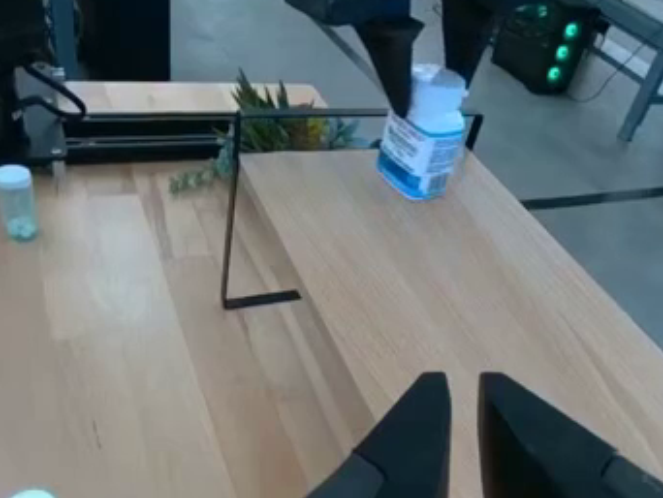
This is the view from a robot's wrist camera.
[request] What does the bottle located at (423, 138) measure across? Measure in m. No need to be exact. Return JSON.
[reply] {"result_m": 0.05}
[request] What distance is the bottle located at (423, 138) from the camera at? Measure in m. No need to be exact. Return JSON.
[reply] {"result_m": 0.43}
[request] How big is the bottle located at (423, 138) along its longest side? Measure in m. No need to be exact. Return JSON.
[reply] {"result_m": 0.09}
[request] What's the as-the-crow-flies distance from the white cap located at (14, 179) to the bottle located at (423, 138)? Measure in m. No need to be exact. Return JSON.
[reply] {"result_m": 0.34}
